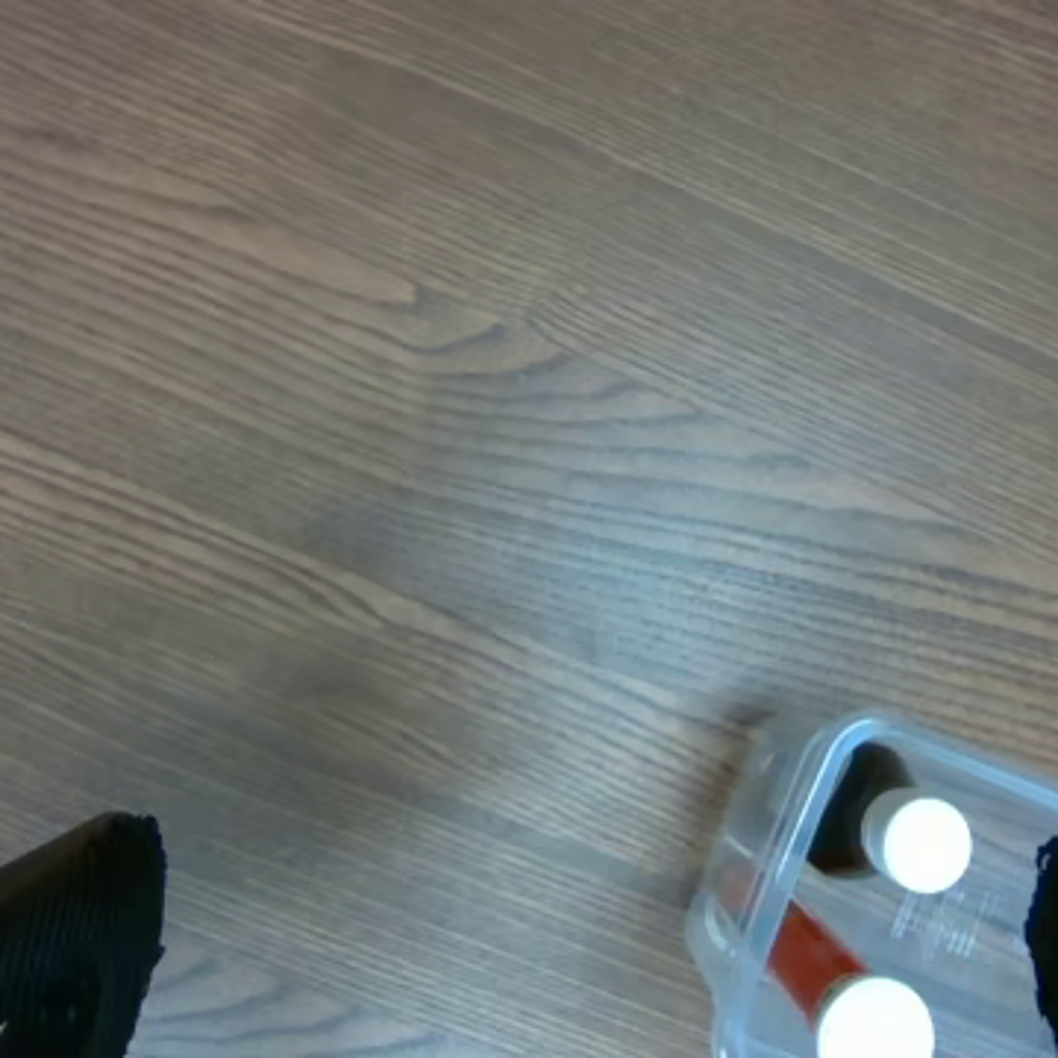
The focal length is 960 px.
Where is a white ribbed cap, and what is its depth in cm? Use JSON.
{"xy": [921, 847], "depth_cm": 30.2}
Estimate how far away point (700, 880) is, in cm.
40.7
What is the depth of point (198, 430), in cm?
38.8
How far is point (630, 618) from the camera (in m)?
0.410
